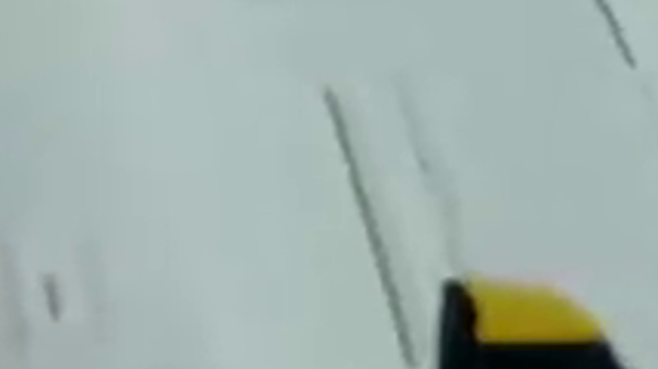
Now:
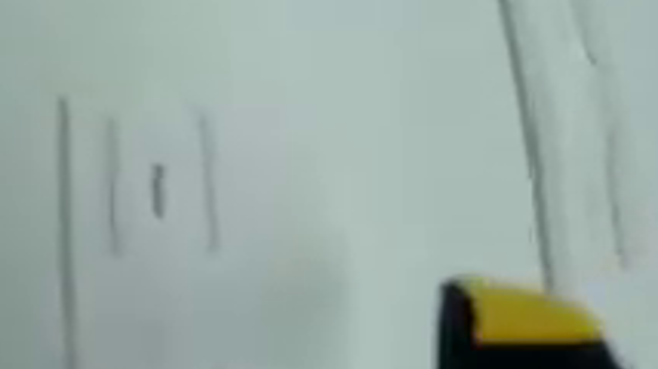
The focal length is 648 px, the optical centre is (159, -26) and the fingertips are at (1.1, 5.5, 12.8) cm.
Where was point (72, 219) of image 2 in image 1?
out of view
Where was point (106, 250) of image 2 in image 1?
[12, 347]
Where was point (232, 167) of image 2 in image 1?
[116, 276]
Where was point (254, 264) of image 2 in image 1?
[145, 354]
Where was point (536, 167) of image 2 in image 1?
[384, 266]
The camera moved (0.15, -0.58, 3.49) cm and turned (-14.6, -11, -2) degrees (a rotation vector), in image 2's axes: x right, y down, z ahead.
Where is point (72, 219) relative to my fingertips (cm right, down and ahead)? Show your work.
In image 1: out of view, so can't triangulate
Depth by eye ≈ 13.8 cm
Right of the camera ≈ -2.0 cm
Down from the camera ≈ 5.5 cm
From the fingertips = (right, down, depth) - fingertips = (-2.0, 5.5, 13.8) - (1.1, 5.5, 12.8) = (-3.1, 0.0, 1.0) cm
Between the fingers? maybe
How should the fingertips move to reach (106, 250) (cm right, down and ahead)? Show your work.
In image 1: (12, 347)
Lens distortion: too large to triangulate
Depth by eye ≈ 13.6 cm
Right of the camera ≈ -1.2 cm
Down from the camera ≈ 6.2 cm
From the fingertips = (right, down, depth) - fingertips = (-1.2, 6.2, 13.6) - (1.1, 5.5, 12.8) = (-2.3, 0.7, 0.8) cm
Between the fingers? maybe
